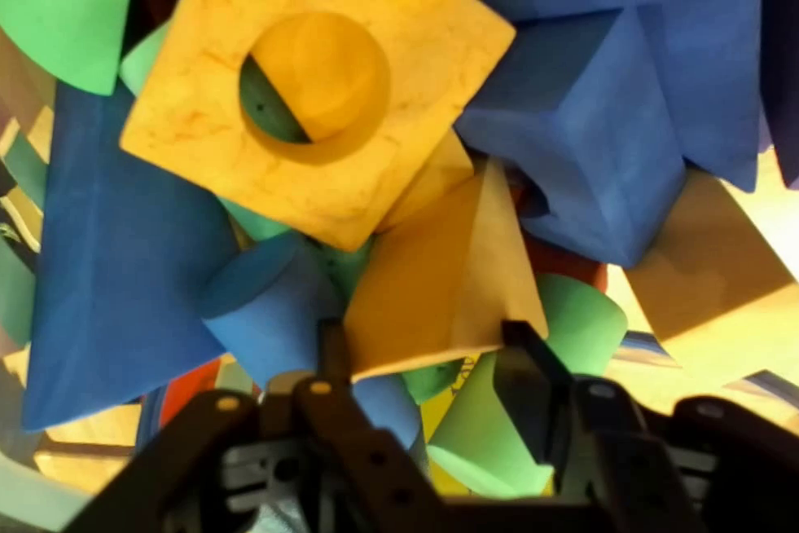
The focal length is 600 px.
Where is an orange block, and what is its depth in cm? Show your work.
Location: (427, 276)
Edge pixels: (354, 291), (524, 245)
Span in pixels = sqrt((524 - 354)^2 + (291 - 245)^2) = 176 px
True span: about 5.3 cm
Depth = focal length * true span / span in pixels = 600 * 5.3 / 176 = 18.1 cm
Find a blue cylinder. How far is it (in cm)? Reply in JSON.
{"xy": [285, 301], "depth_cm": 16.8}
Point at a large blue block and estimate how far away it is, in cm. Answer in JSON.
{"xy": [114, 268], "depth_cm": 17.2}
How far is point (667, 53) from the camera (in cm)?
16.5
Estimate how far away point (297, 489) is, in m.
0.119
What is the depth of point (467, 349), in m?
0.146
